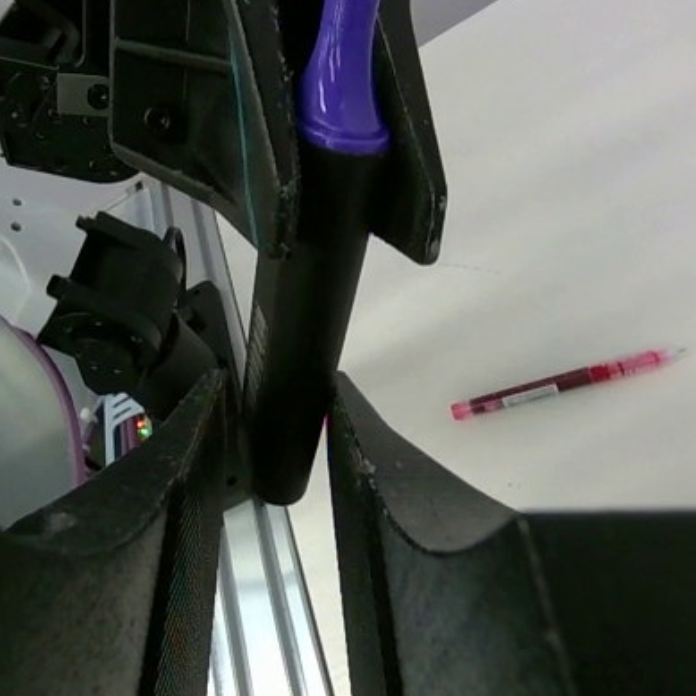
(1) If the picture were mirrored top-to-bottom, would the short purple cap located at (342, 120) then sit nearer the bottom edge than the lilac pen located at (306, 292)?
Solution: yes
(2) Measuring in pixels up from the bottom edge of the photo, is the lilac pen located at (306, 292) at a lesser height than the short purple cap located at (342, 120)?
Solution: yes
